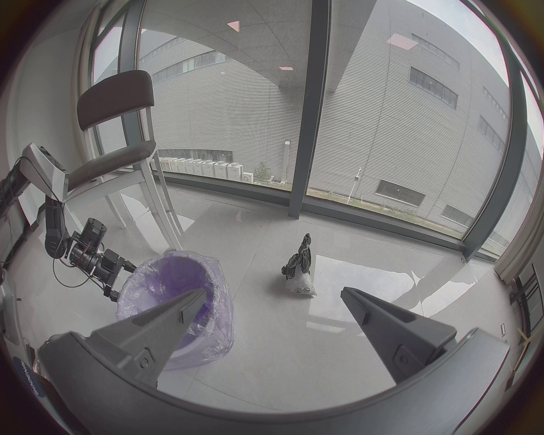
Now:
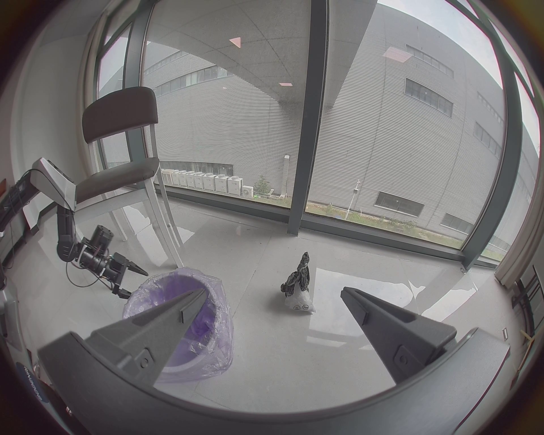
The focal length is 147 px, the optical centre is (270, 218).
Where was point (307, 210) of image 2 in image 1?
[308, 194]
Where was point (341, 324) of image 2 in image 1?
[341, 310]
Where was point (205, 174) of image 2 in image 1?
[205, 161]
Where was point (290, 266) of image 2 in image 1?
[291, 249]
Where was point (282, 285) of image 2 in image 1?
[283, 268]
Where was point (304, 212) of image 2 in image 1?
[305, 196]
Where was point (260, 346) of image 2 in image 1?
[260, 330]
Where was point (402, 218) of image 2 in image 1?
[402, 207]
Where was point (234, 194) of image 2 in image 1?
[234, 180]
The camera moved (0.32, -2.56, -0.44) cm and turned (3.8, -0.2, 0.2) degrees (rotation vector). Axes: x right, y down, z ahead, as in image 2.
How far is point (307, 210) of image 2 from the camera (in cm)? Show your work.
Match in image 1: (308, 194)
Lens distortion: small
With the camera's turn undone = (308, 194) rotated by (-3.8, 0.2, -0.2) degrees = (308, 204)
Shift in y = 204 − 210 = -6 px, too small to triangulate
Estimated depth ≈ 89.2 cm
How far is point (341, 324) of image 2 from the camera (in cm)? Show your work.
Match in image 1: (341, 310)
Lens distortion: too large to triangulate
Estimated depth ≈ 42.9 cm
